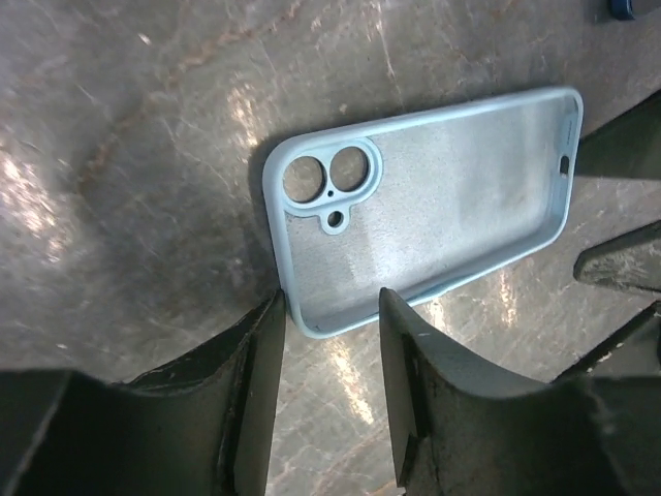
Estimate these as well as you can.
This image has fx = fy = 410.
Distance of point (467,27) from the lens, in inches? Close to 6.0 inches.
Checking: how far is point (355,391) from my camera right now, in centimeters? Point (355,391) sits about 18.9 centimeters away.
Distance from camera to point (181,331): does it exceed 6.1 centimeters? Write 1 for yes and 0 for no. 1
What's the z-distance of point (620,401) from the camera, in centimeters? Approximately 3.3 centimeters.
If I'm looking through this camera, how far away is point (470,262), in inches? 7.6 inches or so.
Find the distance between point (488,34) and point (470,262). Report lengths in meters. It's about 0.097 meters.
